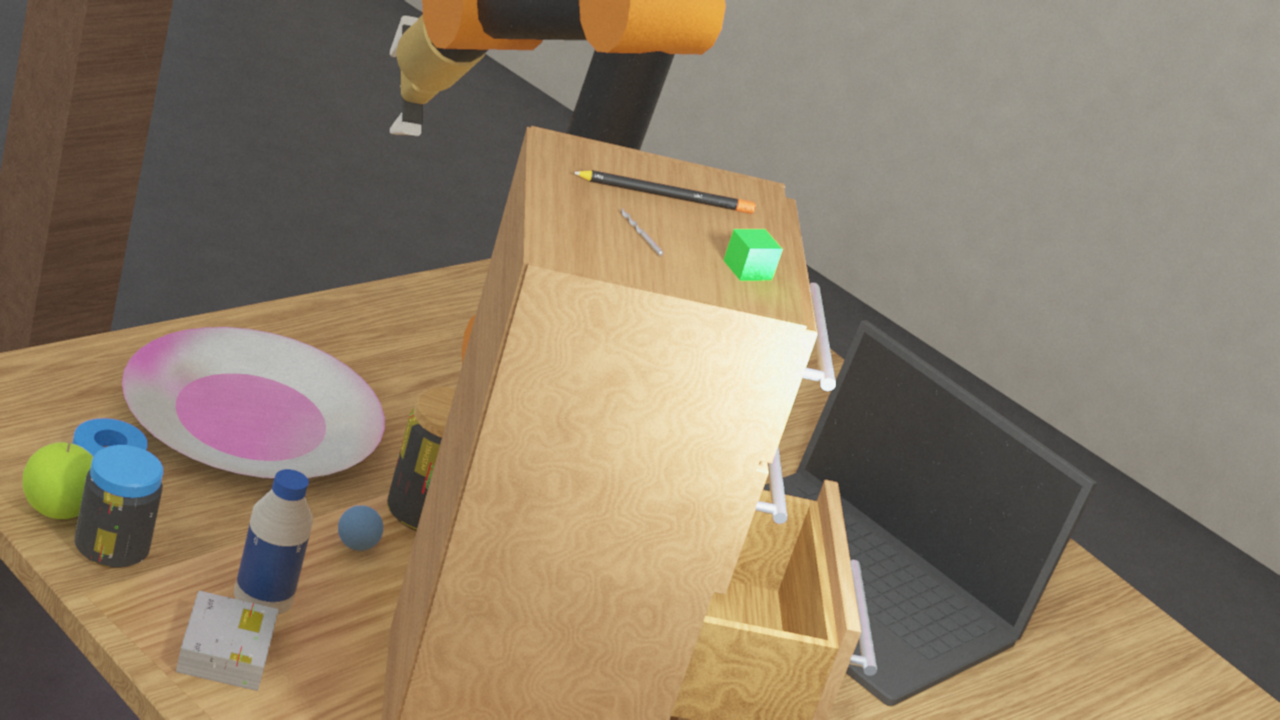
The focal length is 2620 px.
The z-distance from the camera to the plate seen at (253, 402) is 262 centimeters.
For the pen seen at (668, 191) versus point (345, 296), closer to the camera is the pen seen at (668, 191).
The picture puts the laptop seen at (936, 514) at a depth of 265 centimeters.
